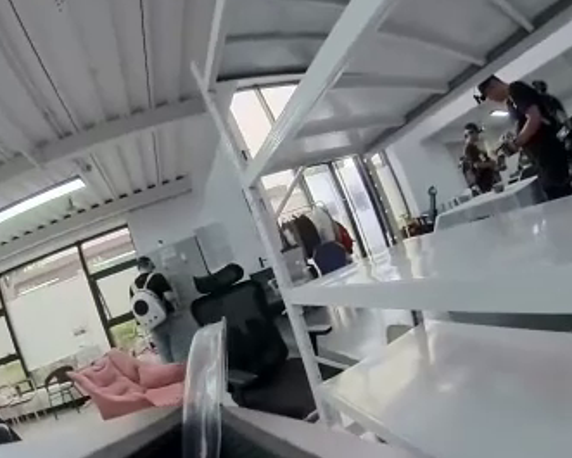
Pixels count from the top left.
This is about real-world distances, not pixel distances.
d(the spot at pixel (35, 415), the spot at pixel (239, 199)) ... 4.8 m.
distance to the spot at pixel (305, 196) minus distance to the spot at pixel (180, 322) ... 2.5 m.
the spot at pixel (111, 270) distance from viewpoint ... 3.4 m.
